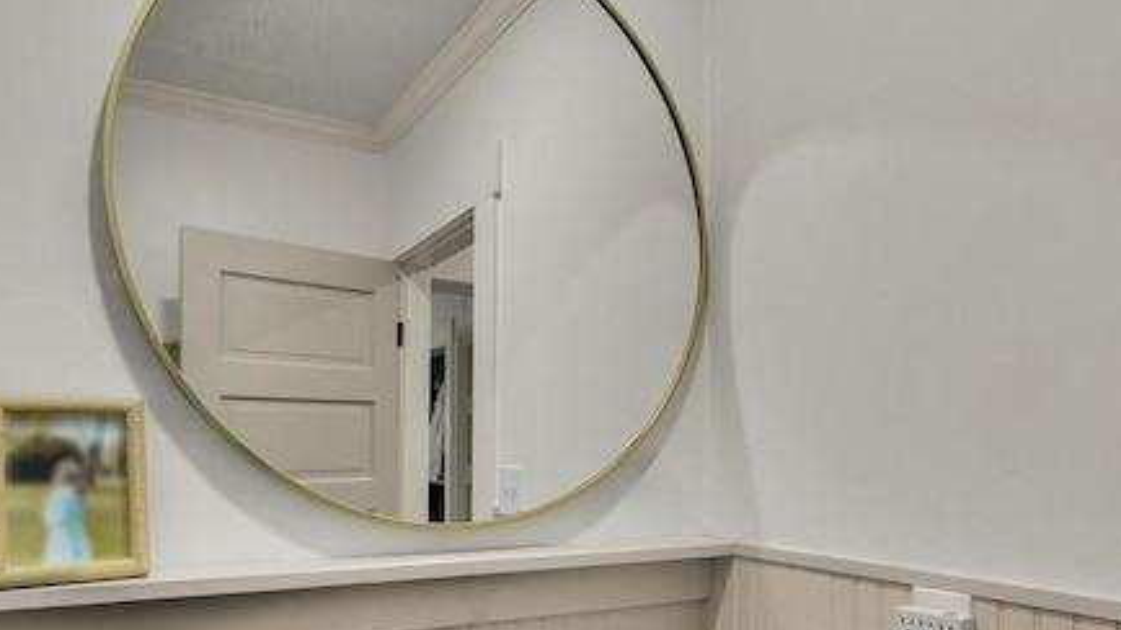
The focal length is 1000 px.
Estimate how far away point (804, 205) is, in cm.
114.3
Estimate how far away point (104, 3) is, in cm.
94.2
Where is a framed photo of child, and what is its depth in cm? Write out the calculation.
Position in the image: (63, 489)
Edge pixels: (58, 396), (65, 582)
Apparent span = √((65 − 58)² + (582 − 396)²) = 186 px
Real span ≈ 16.6 cm
Depth = focal length × real span ÷ apparent span = 1000 × 16.6 ÷ 186 = 89.2 cm
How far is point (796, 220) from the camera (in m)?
1.154
